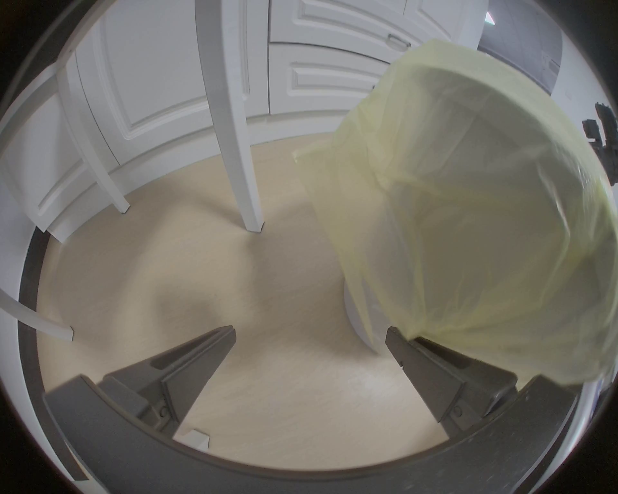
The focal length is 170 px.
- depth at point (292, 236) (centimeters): 27
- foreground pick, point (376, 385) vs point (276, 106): point (376, 385)
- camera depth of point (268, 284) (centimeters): 23
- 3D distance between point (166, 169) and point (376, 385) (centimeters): 63
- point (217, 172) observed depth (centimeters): 35
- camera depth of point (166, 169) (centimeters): 33
